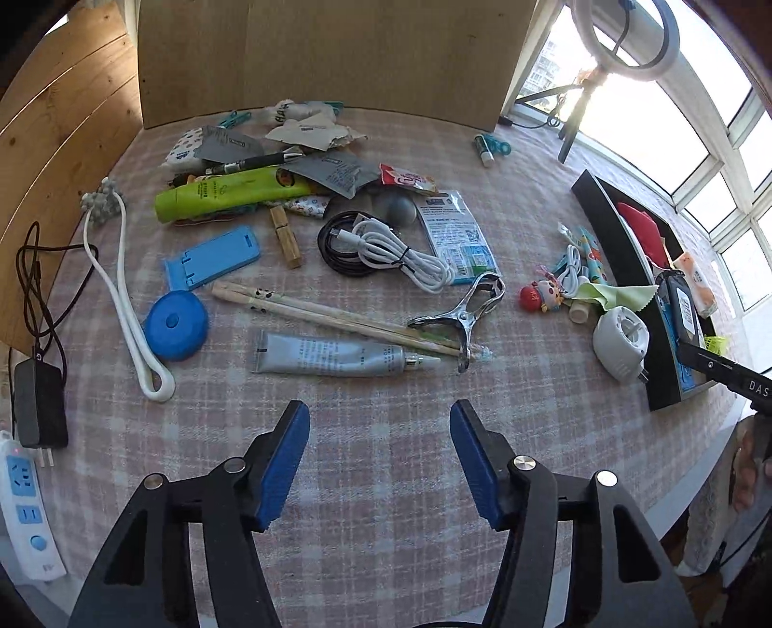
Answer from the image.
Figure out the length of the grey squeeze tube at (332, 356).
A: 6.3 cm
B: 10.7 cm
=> B
